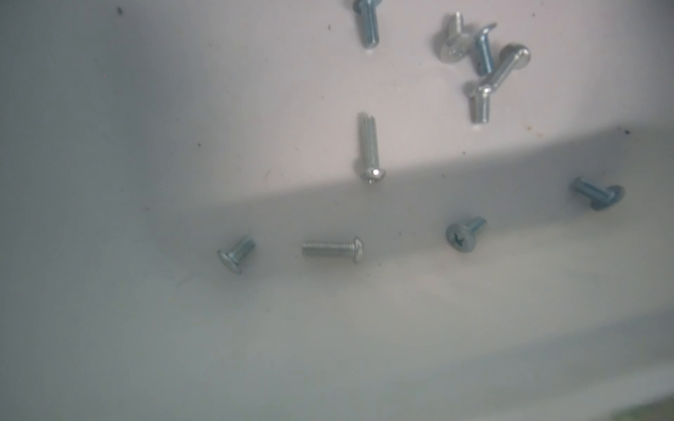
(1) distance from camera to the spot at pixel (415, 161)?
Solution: About 10.3 cm
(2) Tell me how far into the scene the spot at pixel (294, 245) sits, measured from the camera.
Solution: About 10.2 cm
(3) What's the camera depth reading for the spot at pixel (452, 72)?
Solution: About 10.2 cm
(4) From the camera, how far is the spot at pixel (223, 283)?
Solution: About 10.0 cm
